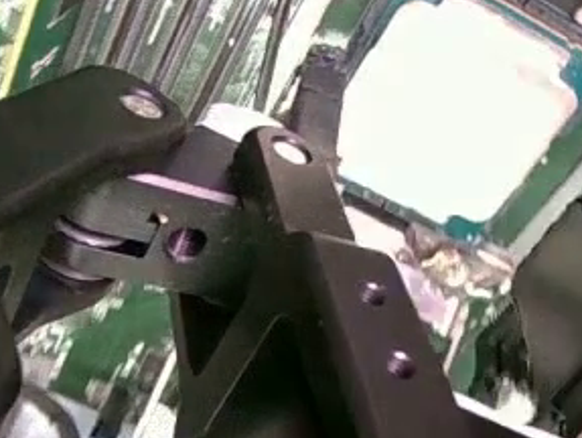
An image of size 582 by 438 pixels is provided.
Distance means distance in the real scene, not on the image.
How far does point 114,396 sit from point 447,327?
0.102m

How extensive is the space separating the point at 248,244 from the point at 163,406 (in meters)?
0.153

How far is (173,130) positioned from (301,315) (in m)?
0.033

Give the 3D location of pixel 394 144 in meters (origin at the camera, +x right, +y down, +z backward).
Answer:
(0.022, -0.016, -0.173)

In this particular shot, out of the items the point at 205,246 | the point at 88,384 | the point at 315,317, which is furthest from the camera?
the point at 88,384

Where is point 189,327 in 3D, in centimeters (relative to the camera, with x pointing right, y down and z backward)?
(-1.3, 1.4, -10.8)

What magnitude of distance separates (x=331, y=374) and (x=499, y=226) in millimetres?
122

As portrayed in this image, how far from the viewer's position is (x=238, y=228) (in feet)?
0.345

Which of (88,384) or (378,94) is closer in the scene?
(378,94)

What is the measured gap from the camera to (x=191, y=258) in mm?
105

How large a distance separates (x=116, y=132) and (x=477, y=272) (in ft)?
0.391

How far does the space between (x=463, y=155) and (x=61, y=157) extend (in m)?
0.102

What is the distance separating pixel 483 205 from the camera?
0.178 meters

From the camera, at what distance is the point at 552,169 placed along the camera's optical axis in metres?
0.177

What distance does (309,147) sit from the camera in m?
0.114

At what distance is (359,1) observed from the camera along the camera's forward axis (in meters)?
0.161

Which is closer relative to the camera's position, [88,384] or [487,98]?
[487,98]

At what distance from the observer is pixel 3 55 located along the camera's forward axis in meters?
0.183

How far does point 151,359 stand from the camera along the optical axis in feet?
0.768

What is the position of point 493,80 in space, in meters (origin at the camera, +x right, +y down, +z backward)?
(0.041, -0.028, -0.160)

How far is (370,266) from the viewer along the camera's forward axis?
0.089 m

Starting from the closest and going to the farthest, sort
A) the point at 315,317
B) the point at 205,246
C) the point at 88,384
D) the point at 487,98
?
1. the point at 315,317
2. the point at 205,246
3. the point at 487,98
4. the point at 88,384

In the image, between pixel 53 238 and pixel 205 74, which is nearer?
pixel 53 238
